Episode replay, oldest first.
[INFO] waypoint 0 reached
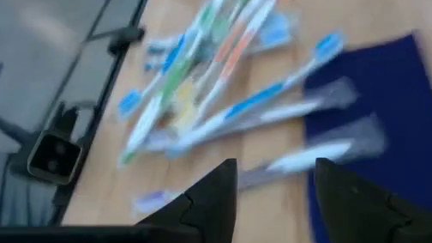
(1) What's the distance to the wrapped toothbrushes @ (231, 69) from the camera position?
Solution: 259 mm
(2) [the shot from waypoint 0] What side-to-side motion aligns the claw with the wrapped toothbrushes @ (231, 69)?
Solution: 27 mm to the left
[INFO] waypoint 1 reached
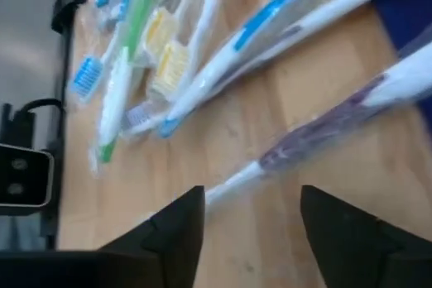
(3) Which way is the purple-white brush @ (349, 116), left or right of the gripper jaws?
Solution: right
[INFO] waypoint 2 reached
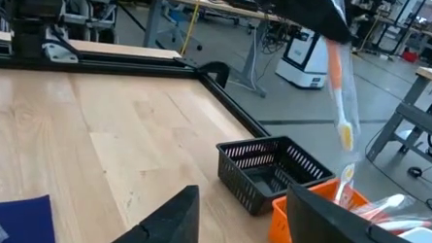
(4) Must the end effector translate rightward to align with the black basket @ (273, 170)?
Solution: yes
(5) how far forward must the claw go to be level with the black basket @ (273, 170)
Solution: 383 mm
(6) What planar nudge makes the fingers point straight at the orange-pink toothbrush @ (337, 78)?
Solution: 113 mm to the right, 7 mm up
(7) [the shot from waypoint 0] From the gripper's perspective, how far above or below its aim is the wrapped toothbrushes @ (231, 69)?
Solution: 10 mm up
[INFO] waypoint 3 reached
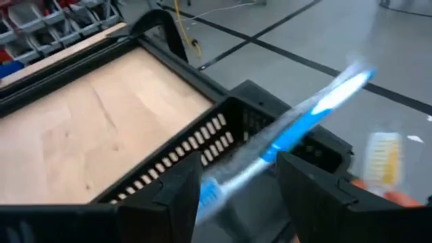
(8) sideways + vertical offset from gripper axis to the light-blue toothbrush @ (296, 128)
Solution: 43 mm to the right, 0 mm up
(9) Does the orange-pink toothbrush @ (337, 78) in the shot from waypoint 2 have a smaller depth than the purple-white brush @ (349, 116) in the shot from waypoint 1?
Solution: no
